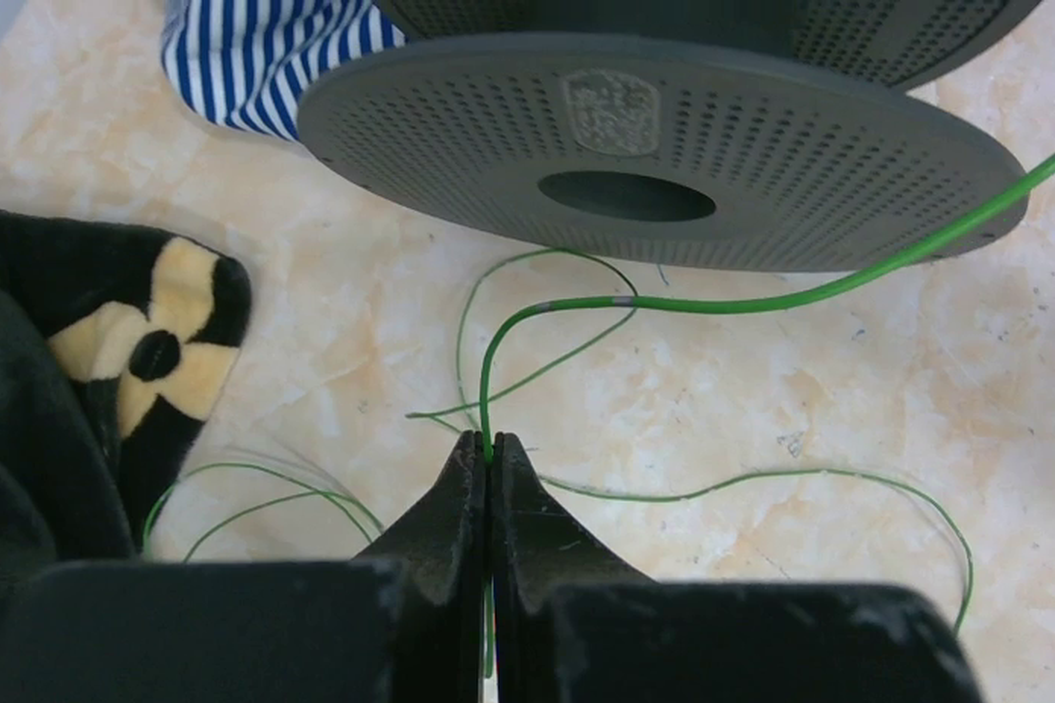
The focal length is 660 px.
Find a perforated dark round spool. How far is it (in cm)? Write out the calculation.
Location: (626, 148)
Endpoints: (302, 103), (988, 196)
Size in the image = sqrt((988 - 302)**2 + (196 - 103)**2) = 692 px
Physical size ~ 14.6 cm
Distance = focal length * physical size / size in the image = 660 * 14.6 / 692 = 13.9 cm
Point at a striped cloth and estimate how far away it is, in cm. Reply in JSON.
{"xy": [251, 49], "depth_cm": 29.4}
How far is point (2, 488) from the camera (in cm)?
26.3
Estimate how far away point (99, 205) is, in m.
0.328
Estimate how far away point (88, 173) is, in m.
0.328
